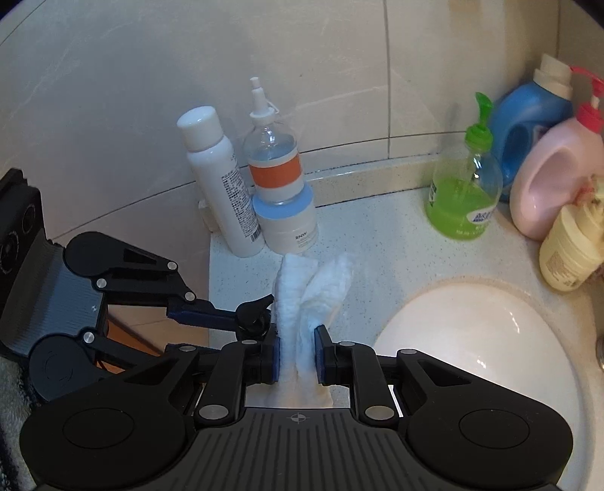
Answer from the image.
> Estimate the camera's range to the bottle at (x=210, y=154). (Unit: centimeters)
That's 21.7 cm.
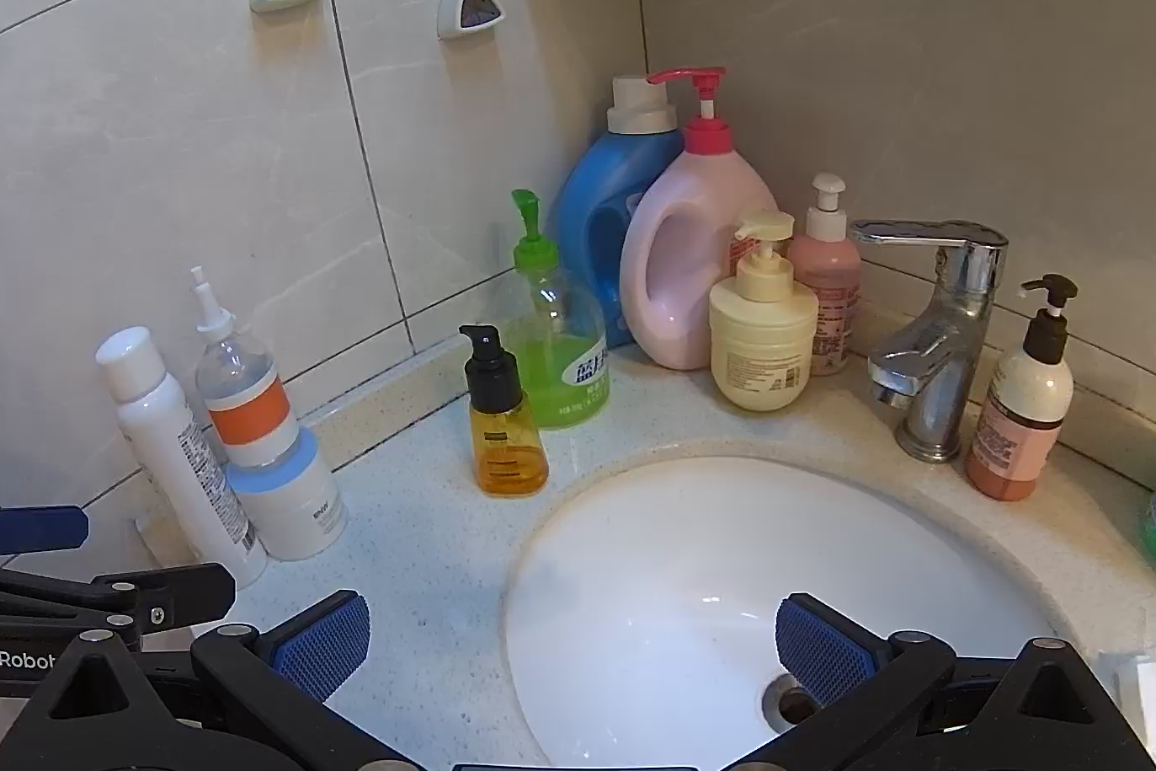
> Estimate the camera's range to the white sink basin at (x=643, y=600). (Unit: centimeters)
That's 46.5 cm.
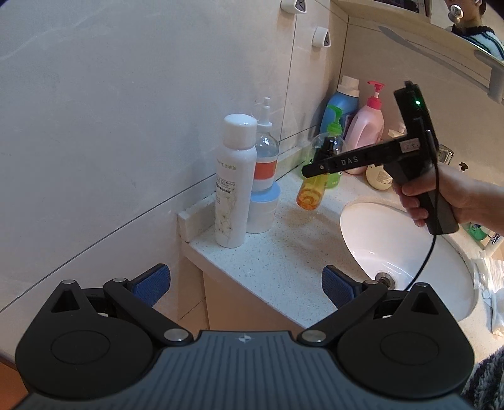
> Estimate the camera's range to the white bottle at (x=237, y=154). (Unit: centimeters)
That's 23.6 cm.
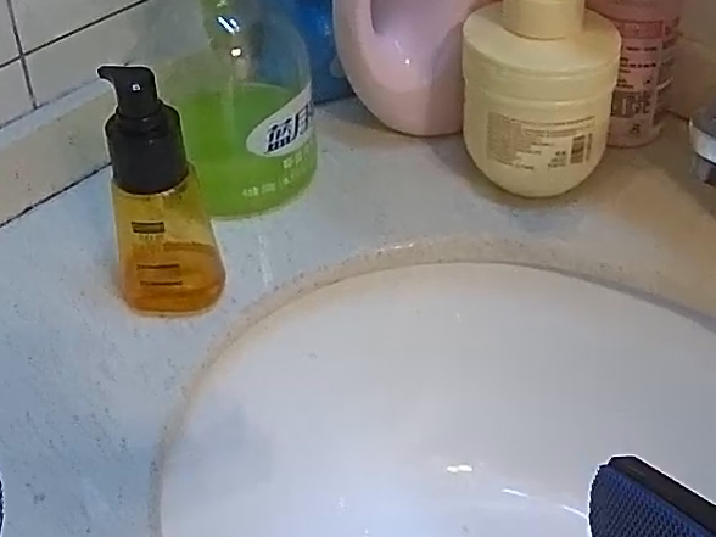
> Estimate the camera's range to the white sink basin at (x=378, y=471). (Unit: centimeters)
That's 47.2 cm.
